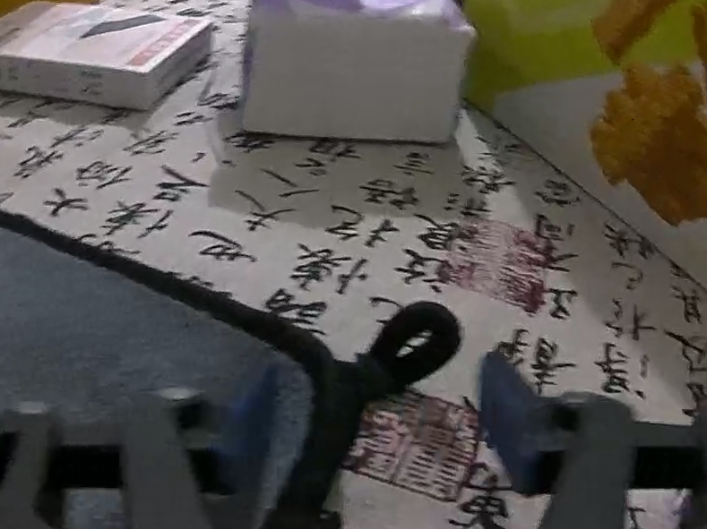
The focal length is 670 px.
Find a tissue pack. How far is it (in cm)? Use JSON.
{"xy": [355, 50], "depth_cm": 28.0}
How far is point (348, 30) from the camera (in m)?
0.28
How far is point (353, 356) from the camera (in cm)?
19.0
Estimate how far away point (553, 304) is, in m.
0.22
